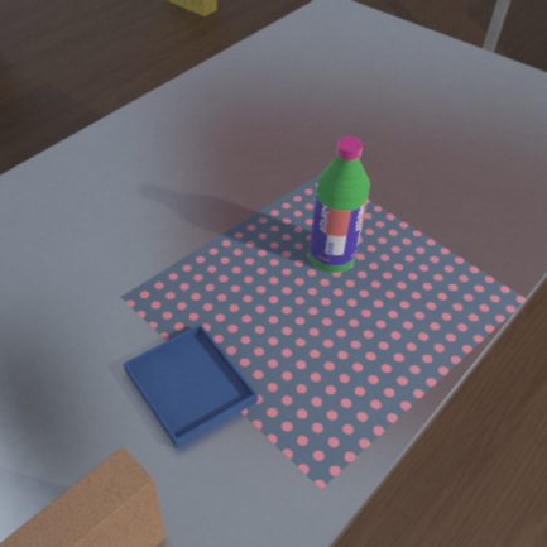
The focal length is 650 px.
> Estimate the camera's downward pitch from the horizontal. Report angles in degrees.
47
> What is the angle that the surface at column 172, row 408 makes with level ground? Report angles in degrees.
0
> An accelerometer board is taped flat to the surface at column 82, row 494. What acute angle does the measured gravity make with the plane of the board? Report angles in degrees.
90
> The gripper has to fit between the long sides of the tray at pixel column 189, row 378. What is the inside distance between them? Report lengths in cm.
11
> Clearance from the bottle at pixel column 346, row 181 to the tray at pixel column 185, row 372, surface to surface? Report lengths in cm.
20
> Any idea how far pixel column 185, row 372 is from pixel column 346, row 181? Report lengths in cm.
31
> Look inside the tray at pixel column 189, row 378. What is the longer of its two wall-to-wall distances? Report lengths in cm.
12
